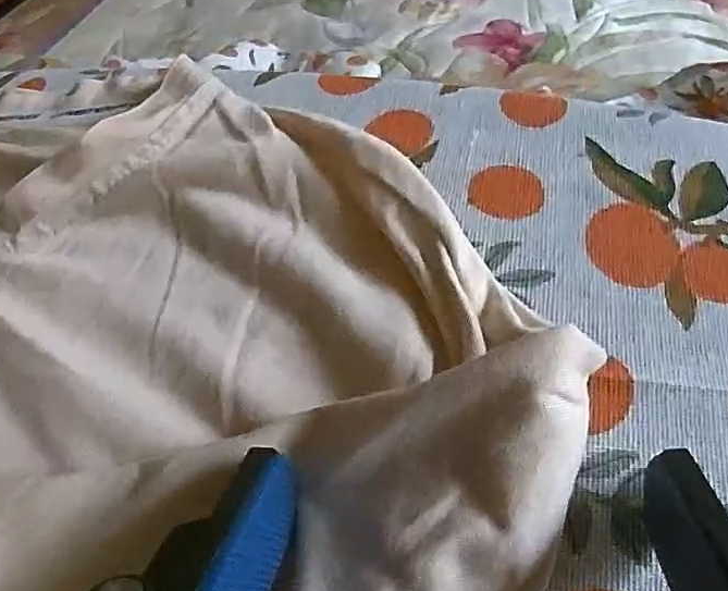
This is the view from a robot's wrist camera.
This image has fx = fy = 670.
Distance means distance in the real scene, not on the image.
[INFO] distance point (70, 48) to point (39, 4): 0.156 m
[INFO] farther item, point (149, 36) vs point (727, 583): point (149, 36)
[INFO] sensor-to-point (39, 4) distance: 0.780 m
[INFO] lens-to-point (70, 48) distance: 0.711 m
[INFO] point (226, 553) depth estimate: 0.088 m
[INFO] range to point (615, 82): 0.548 m
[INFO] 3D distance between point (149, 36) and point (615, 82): 0.529 m
